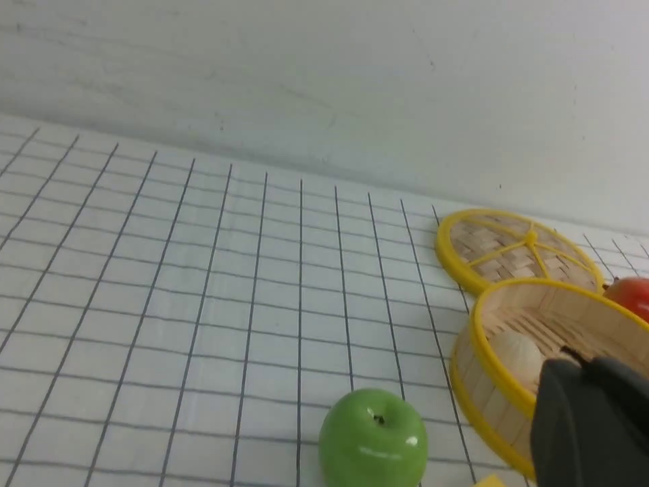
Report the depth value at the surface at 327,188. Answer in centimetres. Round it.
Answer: 84
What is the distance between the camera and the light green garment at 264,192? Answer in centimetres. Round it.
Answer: Not in view
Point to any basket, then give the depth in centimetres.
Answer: 491,361, 50 cm
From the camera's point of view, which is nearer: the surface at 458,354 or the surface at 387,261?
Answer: surface at 458,354
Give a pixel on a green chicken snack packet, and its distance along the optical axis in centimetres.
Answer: No green chicken snack packet in view
